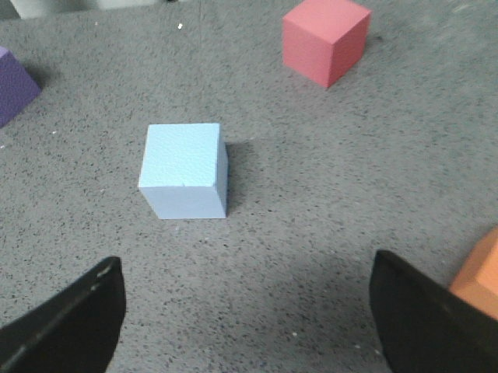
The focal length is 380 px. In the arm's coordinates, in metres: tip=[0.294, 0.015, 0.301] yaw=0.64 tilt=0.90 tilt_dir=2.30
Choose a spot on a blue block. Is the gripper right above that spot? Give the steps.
Blue block: at (184, 175)
Spot straight below the gripper: (286, 354)
Error right in the picture ≈ -0.067 m
Error up in the picture ≈ 0.120 m
Picture right, in the arm's axes = (cos(yaw), sin(yaw)) = (cos(0.64), sin(0.64)) = (0.802, 0.597)
Picture up, in the arm's axes = (-sin(yaw), cos(yaw)) = (-0.597, 0.802)
Move = error right * picture right + error up * picture up = -0.067 * (0.802, 0.597) + 0.120 * (-0.597, 0.802) = (-0.125, 0.056) m
New position = tip + move = (0.294, 0.015) + (-0.125, 0.056) = (0.169, 0.071) m
Length of the move = sqrt((-0.125)^2 + 0.056^2) = 0.137 m
Lined up (within 0.02 m)? 0.137 >= 0.02, so no
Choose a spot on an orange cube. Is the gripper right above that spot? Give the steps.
Orange cube: at (475, 285)
Spot straight below the gripper: (286, 354)
Error right in the picture ≈ 0.121 m
Error up in the picture ≈ 0.030 m
Picture right, in the arm's axes = (cos(yaw), sin(yaw)) = (cos(0.64), sin(0.64)) = (0.802, 0.597)
Picture up, in the arm's axes = (-sin(yaw), cos(yaw)) = (-0.597, 0.802)
Move = error right * picture right + error up * picture up = 0.121 * (0.802, 0.597) + 0.030 * (-0.597, 0.802) = (0.079, 0.096) m
New position = tip + move = (0.294, 0.015) + (0.079, 0.096) = (0.373, 0.111) m
Length of the move = sqrt(0.079^2 + 0.096^2) = 0.124 m
Lined up (within 0.02 m)? 0.124 >= 0.02, so no
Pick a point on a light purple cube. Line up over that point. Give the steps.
Light purple cube: at (19, 89)
Spot straight below the gripper: (286, 354)
Error right in the picture ≈ -0.262 m
Error up in the picture ≈ 0.260 m
Picture right, in the arm's axes = (cos(yaw), sin(yaw)) = (cos(0.64), sin(0.64)) = (0.802, 0.597)
Picture up, in the arm's axes = (-sin(yaw), cos(yaw)) = (-0.597, 0.802)
Move = error right * picture right + error up * picture up = -0.262 * (0.802, 0.597) + 0.260 * (-0.597, 0.802) = (-0.365, 0.052) m
New position = tip + move = (0.294, 0.015) + (-0.365, 0.052) = (-0.071, 0.067) m
Length of the move = sqrt((-0.365)^2 + 0.052^2) = 0.369 m
Lined up before moving (within 0.02 m)? 0.369 >= 0.02, so no
